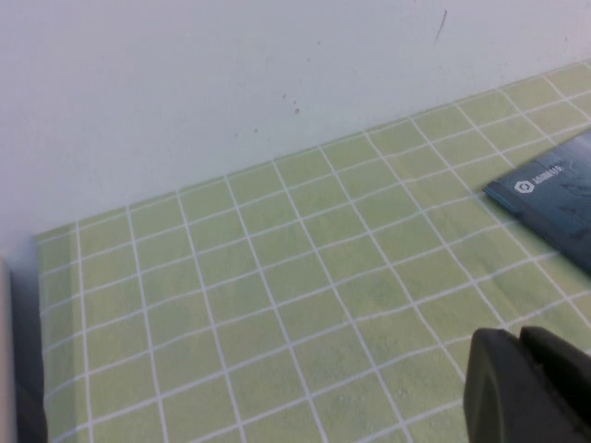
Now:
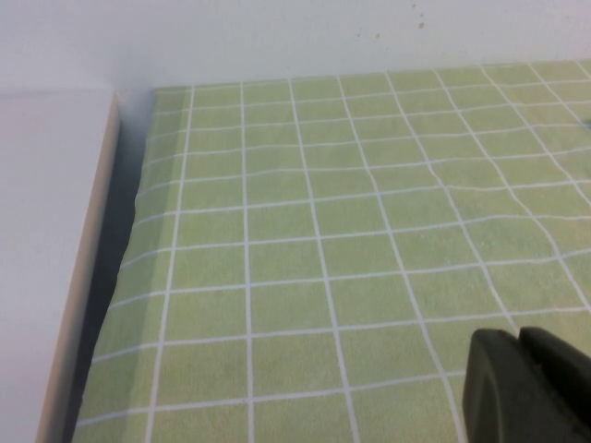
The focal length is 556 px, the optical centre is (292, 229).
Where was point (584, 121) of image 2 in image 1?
[474, 190]
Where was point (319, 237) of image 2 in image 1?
[241, 423]
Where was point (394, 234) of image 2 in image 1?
[314, 400]
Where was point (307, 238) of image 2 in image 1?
[230, 428]
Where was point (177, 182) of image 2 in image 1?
[82, 376]
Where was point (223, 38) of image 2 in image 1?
[96, 174]
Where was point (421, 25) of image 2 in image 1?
[297, 111]
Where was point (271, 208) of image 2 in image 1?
[185, 391]
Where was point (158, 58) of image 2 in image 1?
[31, 209]
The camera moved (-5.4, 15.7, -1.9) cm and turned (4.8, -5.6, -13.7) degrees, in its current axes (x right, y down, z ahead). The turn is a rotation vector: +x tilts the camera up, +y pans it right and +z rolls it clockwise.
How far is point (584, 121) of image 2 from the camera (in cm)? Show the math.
Same point in image 1: (474, 190)
Lens distortion: small
Corrected for the turn = (474, 190) rotated by (-4.8, 5.6, 13.7) degrees = (535, 288)
Disparity in y = 288 − 121 = 167 px
Pixels from centre = 288 − 229 = 59 px
Depth = (focal length × move down − pixels from centre × move ahead) ÷ disparity = (556 × 15.7 − 59 × (-1.9)) ÷ 167 = (8729.2 − (-112.1)) ÷ 167 = 8841.3 ÷ 167 = 52.9 cm
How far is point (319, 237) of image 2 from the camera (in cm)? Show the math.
Same point in image 1: (241, 423)
Lens distortion: small
Corrected for the turn = (241, 423) rotated by (-4.8, 5.6, 13.7) degrees = (243, 463)
Disparity in y = 463 − 237 = 226 px
Pixels from centre = 463 − 229 = 234 px
Depth = (focal length × move down − pixels from centre × move ahead) ÷ disparity = (556 × 15.7 − 234 × (-1.9)) ÷ 226 = (8729.2 − (-444.6)) ÷ 226 = 9173.8 ÷ 226 = 40.6 cm
